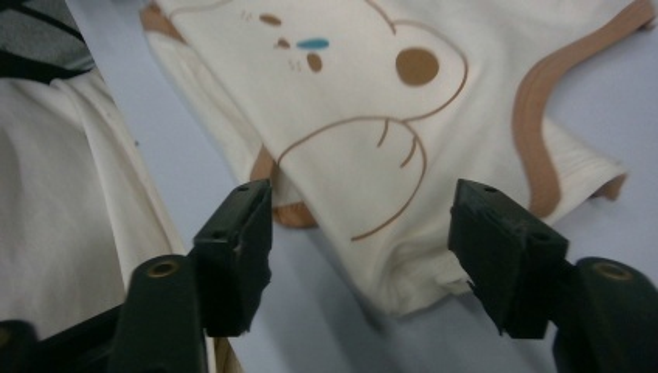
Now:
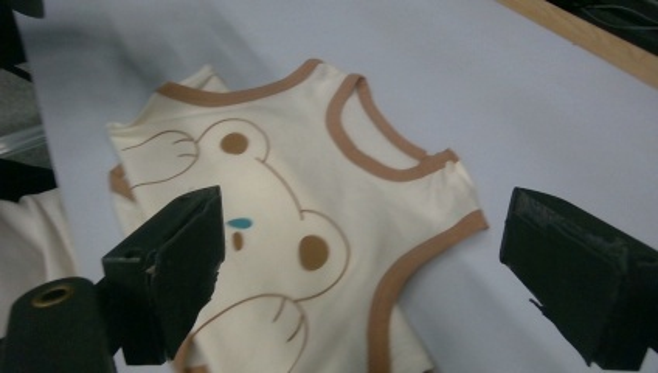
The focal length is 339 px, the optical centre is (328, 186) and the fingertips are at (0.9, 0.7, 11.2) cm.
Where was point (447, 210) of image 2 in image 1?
[590, 10]
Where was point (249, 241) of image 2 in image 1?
[328, 62]
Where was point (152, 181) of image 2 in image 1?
[196, 6]
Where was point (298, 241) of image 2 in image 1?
[394, 56]
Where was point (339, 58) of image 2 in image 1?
out of view
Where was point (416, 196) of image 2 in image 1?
[541, 1]
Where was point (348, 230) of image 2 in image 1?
[459, 39]
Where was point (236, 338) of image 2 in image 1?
[333, 165]
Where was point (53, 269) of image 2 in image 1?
[97, 146]
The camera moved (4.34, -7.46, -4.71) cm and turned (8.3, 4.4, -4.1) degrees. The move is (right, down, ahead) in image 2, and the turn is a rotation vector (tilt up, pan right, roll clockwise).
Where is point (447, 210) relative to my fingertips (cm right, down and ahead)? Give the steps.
Match in image 1: (590, 10)
Lens distortion: small
Without the rotation = (590, 10) rotated by (-8.3, -4.4, 4.1) degrees = (547, 91)
Disparity in y = 91 - 210 = -119 px
Pixels from centre = 91 - 186 = -95 px
Depth = (focal length * move down - pixels from centre * move ahead) / disparity = (339 * (-7.46) - (-95) * (-4.71)) / (-119) = (-2528.94 - 447.45) / (-119) = -2976.39 / (-119) = 25.0 cm
Right of the camera = (x - centre x) * depth / focal length = (447 - 328) * 25.0 / 339 = 8.8 cm
Down from the camera = (y - centre y) * depth / focal length = (210 - 186) * 25.0 / 339 = 1.8 cm
Offset = (right, down, depth) - fingertips = (8.8, 1.8, 25.0) - (0.9, 0.7, 11.2) = (7.9, 1.1, 13.8) cm
Between the fingers? no
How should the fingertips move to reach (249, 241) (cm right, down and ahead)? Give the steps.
Match in image 1: (328, 62)
Lens distortion: small
Without the rotation = (328, 62) rotated by (-8.3, -4.4, 4.1) degrees = (309, 114)
Disparity in y = 114 - 241 = -127 px
Pixels from centre = 114 - 186 = -72 px
Depth = (focal length * move down - pixels from centre * move ahead) / disparity = (339 * (-7.46) - (-72) * (-4.71)) / (-127) = (-2528.94 - 339.12) / (-127) = -2868.06 / (-127) = 22.6 cm
Right of the camera = (x - centre x) * depth / focal length = (249 - 328) * 22.6 / 339 = -5.3 cm
Down from the camera = (y - centre y) * depth / focal length = (241 - 186) * 22.6 / 339 = 3.7 cm
Offset = (right, down, depth) - fingertips = (-5.3, 3.7, 22.6) - (0.9, 0.7, 11.2) = (-6.2, 3.0, 11.4) cm
Between the fingers? no
